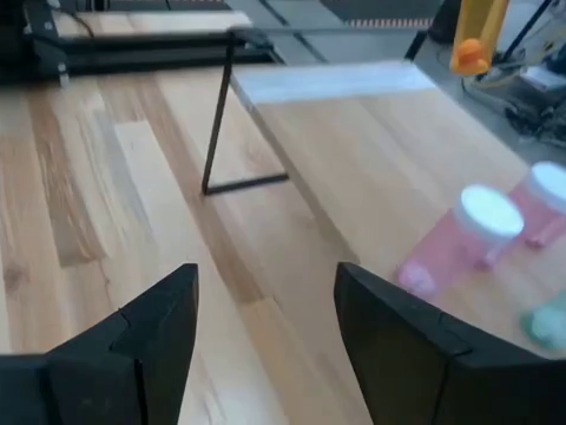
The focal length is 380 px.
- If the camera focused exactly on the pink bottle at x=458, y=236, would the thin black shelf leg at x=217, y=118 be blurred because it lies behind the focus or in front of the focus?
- Behind the focus
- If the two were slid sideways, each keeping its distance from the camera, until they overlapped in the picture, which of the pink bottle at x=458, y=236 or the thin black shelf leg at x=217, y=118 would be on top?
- The pink bottle
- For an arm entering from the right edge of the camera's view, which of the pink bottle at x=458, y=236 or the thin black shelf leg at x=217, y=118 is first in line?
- The pink bottle
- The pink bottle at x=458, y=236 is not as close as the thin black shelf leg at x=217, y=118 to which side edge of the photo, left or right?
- Left
